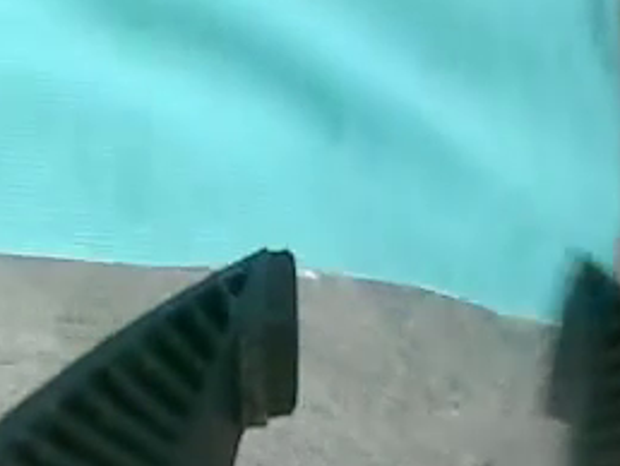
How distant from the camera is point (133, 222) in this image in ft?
0.73

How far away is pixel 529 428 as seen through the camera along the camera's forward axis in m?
0.24

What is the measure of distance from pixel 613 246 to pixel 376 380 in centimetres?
5.9

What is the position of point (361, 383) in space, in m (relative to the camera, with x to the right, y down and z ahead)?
(0.011, 0.032, 0.239)

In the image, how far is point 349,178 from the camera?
0.702 feet

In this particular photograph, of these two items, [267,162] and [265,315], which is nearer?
[265,315]

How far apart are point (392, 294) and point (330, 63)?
5.3 cm

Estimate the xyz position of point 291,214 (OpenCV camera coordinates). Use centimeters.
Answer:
(-0.4, -0.4, 21.9)

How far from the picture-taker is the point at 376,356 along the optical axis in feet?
0.77

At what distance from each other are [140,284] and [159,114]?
0.04 meters

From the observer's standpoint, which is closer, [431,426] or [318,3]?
[318,3]

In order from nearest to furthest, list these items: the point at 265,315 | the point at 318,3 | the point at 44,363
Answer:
the point at 265,315, the point at 318,3, the point at 44,363

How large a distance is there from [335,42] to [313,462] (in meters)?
0.10

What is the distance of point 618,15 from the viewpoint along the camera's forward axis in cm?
19.6

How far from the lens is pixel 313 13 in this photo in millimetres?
200

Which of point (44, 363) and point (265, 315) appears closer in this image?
point (265, 315)

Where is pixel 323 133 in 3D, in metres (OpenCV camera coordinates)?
(0.003, -0.019, 0.210)

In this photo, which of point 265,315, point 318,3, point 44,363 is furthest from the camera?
point 44,363

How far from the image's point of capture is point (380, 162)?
212 mm

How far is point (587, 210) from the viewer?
213mm

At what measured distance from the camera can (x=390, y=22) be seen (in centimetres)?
20.0

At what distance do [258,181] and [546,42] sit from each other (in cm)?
6.3

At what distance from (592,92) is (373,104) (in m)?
0.04
